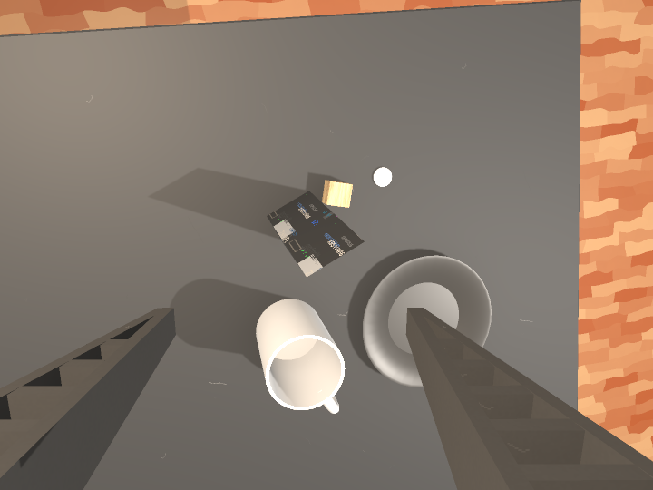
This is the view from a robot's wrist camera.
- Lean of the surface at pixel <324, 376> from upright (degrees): 0 degrees
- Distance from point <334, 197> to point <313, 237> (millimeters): 86 millimetres
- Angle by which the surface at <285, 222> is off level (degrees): 79 degrees
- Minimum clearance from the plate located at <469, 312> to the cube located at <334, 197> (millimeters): 85 millimetres
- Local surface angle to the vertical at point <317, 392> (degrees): 0 degrees
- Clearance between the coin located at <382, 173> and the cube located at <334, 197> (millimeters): 29 millimetres
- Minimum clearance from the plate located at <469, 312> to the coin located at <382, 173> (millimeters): 83 millimetres
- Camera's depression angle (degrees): 73 degrees
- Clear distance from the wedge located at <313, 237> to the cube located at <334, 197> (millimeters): 6 millimetres
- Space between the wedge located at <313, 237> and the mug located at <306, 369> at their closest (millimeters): 64 millimetres
